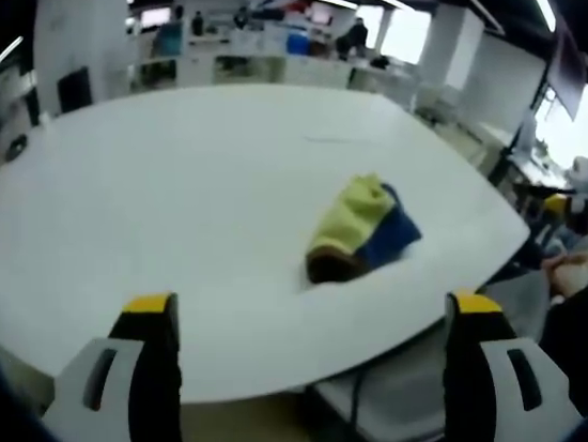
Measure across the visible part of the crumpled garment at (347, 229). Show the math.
Actual size ≈ 13.6 cm
Opposite edges: (332, 203), (373, 270)
Apparent size = √((373 - 332)² + (270 - 203)²) = 79 px
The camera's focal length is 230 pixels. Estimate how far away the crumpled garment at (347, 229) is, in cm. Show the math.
Distance = focal length × actual size / apparent size = 230 × 13.6 / 79 = 39.6 cm
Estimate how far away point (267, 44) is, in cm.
201.9
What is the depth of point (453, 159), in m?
0.819
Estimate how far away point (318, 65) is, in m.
2.215
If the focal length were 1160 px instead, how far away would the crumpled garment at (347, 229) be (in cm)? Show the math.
Distance = focal length × actual size / apparent size = 1160 × 13.6 / 79 = 199.7 cm
